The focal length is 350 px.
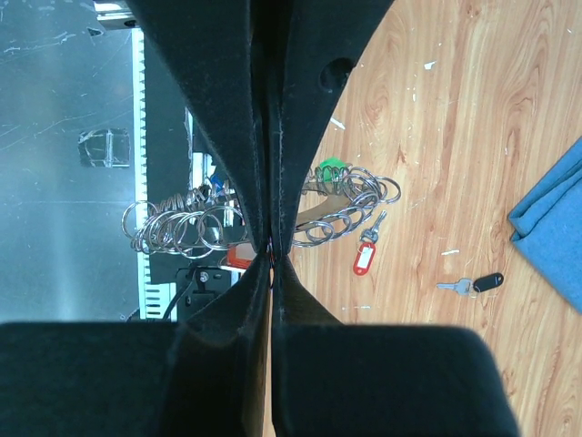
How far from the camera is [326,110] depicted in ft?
0.296

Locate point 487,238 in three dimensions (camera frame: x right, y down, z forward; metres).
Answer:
(0.285, 0.032, 0.502)

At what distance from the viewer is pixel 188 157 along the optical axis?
43.3cm

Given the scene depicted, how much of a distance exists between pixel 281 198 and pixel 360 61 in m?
0.380

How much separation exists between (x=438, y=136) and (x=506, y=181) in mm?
122

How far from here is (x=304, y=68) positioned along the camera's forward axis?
7.6 centimetres

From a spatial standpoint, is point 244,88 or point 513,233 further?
point 513,233

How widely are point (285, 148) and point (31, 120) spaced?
1.436ft

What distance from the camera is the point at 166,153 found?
1.407 ft

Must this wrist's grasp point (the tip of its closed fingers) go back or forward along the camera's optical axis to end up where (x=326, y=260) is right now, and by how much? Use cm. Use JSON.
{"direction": "forward", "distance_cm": 33.4}

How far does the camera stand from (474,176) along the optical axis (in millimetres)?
480

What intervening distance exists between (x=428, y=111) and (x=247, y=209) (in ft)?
1.357

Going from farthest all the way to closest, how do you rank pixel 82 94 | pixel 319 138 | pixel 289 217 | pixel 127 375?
pixel 82 94, pixel 289 217, pixel 319 138, pixel 127 375

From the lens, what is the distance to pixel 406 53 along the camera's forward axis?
17.15 inches

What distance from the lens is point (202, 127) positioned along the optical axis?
8.5cm

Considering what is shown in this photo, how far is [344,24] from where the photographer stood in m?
0.067

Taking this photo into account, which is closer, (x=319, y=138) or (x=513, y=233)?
(x=319, y=138)

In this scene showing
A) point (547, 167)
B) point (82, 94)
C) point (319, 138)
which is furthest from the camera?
point (547, 167)

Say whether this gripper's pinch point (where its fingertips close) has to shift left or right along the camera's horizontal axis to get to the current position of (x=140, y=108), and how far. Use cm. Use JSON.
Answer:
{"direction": "left", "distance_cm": 16.8}

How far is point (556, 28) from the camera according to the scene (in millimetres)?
449

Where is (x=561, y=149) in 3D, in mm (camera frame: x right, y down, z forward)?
(379, -92, 485)

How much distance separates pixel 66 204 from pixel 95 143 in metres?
0.085

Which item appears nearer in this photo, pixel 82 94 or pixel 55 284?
pixel 82 94

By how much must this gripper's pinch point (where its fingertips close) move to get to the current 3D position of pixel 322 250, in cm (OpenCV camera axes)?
(5.3, 2.7, 33.0)

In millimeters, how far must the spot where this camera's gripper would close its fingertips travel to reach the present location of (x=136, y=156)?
341

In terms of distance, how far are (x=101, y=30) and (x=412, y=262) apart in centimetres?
48.3

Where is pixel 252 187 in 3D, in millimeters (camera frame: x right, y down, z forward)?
(-11, -9, 106)
